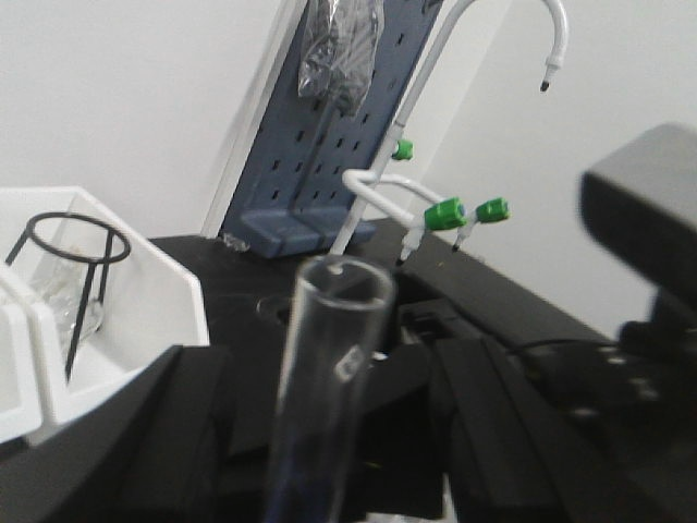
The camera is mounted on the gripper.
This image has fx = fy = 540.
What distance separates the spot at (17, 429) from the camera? I'd say 35.1 cm.
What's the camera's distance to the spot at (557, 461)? 7.4 cm or so.
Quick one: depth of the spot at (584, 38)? About 130.7 cm.
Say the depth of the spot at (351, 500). Its depth is about 14.8 cm.
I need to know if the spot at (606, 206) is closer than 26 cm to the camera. Yes.
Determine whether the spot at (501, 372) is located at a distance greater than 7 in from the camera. No.
